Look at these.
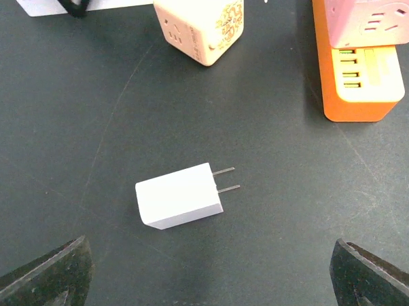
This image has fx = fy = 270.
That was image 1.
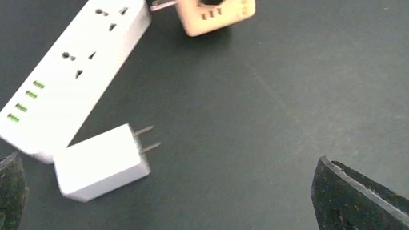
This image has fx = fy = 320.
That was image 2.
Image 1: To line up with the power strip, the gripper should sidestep right.
